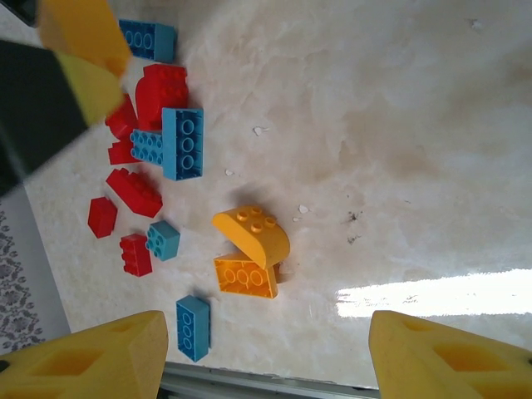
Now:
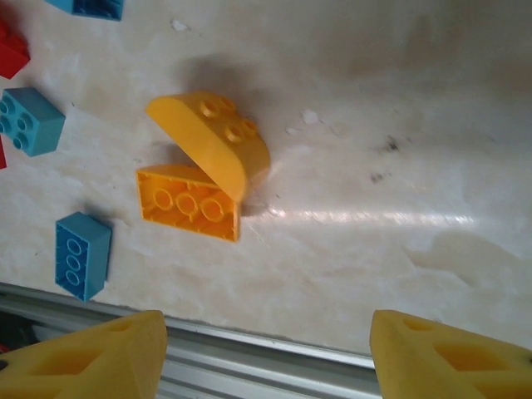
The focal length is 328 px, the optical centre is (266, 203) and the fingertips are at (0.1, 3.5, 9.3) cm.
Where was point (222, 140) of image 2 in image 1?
[249, 232]
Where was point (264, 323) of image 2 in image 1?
[315, 370]
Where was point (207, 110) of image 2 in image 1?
[240, 216]
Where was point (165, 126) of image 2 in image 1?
[222, 230]
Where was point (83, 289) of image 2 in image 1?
[193, 351]
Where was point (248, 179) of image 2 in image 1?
[267, 254]
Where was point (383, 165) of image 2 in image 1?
[352, 231]
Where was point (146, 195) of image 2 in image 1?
[221, 275]
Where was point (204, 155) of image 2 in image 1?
[242, 243]
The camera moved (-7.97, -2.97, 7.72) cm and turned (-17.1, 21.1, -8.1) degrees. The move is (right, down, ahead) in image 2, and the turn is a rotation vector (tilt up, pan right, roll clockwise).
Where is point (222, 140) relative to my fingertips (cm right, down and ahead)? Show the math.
In image 1: (249, 232)
Lens distortion: small
With the camera's turn undone = (249, 232) rotated by (17.1, -21.1, 8.1) degrees = (120, 118)
Shift in x = 120 − 222 = -102 px
Pixels from centre = 120 − 266 = -146 px
Depth = (focal length × move right − pixels from centre × move ahead) / shift = (328 × (-7.97) − (-146) × 7.72) / (-102) = (-2614.16 − (-1127.12)) / (-102) = -1487.04 / (-102) = 14.6 cm
Right of the camera = (x − centre x) × depth / focal length = (222 − 266) × 14.6 / 328 = -2.0 cm
Down from the camera = (y − centre y) × depth / focal length = (140 − 203) × 14.6 / 328 = -2.8 cm
Offset = (right, down, depth) − fingertips = (-2.0, -2.8, 14.6) − (0.1, 3.5, 9.3) = (-2.1, -6.3, 5.3) cm
Between the fingers? no
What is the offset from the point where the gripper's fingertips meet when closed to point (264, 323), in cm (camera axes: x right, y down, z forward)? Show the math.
In image 1: (315, 370)
Lens distortion: small
With the camera's turn undone = (315, 370) rotated by (17.1, -21.1, 8.1) degrees = (177, 258)
Shift in x = 177 − 264 = -87 px
Pixels from centre = 177 − 266 = -89 px
Depth = (focal length × move right − pixels from centre × move ahead) / shift = (328 × (-7.97) − (-89) × 7.72) / (-87) = (-2614.16 − (-687.08)) / (-87) = -1927.08 / (-87) = 22.2 cm
Right of the camera = (x − centre x) × depth / focal length = (264 − 266) × 22.2 / 328 = -0.1 cm
Down from the camera = (y − centre y) × depth / focal length = (323 − 203) × 22.2 / 328 = 8.1 cm
Offset = (right, down, depth) − fingertips = (-0.1, 8.1, 22.2) − (0.1, 3.5, 9.3) = (-0.2, 4.6, 12.9) cm
Between the fingers? no
